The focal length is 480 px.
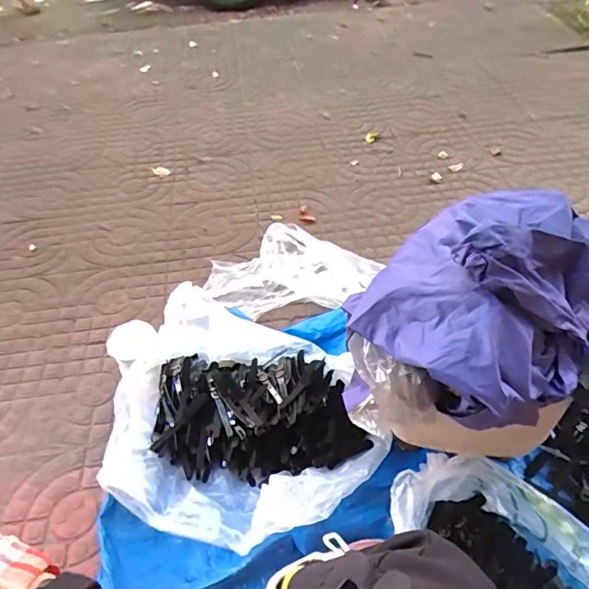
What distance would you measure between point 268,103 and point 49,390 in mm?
1298

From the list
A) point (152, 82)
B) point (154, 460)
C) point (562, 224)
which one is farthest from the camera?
point (152, 82)

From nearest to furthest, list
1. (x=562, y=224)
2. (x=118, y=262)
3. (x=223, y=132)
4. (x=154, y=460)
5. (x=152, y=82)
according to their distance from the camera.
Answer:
(x=562, y=224) → (x=154, y=460) → (x=118, y=262) → (x=223, y=132) → (x=152, y=82)

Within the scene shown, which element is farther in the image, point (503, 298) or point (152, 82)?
point (152, 82)

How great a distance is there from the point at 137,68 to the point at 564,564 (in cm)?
232.2

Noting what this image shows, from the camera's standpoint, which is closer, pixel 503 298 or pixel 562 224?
pixel 503 298

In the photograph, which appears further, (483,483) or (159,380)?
(159,380)

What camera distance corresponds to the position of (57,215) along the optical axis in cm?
138.8

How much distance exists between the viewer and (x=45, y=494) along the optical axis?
842mm

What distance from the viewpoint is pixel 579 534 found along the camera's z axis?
0.672 m

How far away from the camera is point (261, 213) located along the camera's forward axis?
1.370m

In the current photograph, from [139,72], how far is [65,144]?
0.761 metres

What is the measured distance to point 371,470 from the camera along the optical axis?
31.96 inches

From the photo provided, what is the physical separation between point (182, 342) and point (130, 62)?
5.724ft

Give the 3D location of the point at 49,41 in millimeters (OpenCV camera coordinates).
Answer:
(-1113, -1149, 2169)

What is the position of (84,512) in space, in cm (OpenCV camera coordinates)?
(-36.1, 37.4, 82.1)

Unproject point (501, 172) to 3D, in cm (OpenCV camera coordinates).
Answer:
(64.9, -38.3, 149.6)

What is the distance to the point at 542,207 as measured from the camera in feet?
2.247

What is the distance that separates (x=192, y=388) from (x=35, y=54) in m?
1.922

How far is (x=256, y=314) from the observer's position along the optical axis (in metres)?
1.098

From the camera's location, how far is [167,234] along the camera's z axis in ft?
4.382

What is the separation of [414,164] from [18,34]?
183.1 cm

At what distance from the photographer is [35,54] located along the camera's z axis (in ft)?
6.718
